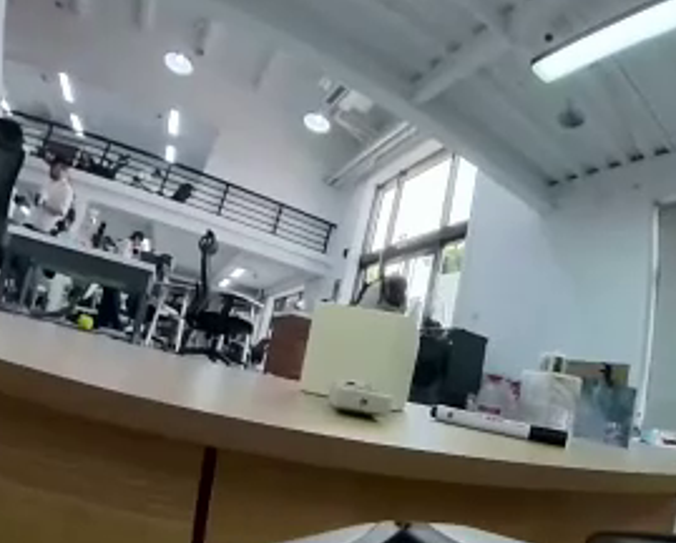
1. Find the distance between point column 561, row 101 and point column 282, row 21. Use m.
2.23 meters.
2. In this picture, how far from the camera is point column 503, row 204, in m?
4.52 meters.
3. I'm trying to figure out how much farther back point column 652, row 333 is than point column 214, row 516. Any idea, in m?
2.38 meters.
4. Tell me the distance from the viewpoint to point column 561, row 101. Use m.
2.74 meters.
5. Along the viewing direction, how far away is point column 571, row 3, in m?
1.85 meters.
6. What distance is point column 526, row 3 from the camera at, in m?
2.06 meters.
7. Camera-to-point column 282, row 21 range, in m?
2.61 meters.
